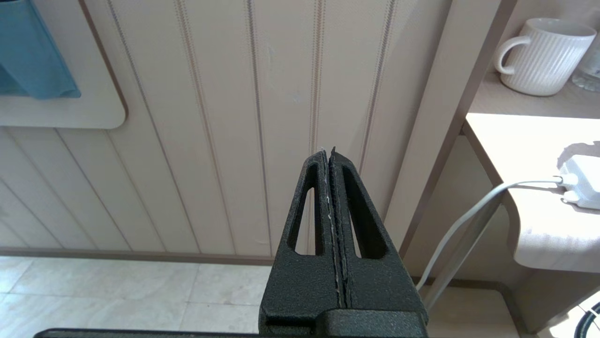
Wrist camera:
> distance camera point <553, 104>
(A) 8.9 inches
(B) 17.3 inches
(B) 17.3 inches
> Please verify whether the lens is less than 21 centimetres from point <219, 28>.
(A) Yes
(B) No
(B) No
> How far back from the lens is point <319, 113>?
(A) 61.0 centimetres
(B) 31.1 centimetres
(A) 61.0 centimetres
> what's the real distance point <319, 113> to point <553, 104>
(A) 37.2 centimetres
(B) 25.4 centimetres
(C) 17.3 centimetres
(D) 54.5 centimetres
(A) 37.2 centimetres
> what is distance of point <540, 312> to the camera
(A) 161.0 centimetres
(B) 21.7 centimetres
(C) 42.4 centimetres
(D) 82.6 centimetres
(D) 82.6 centimetres
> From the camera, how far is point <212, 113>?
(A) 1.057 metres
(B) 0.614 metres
(B) 0.614 metres
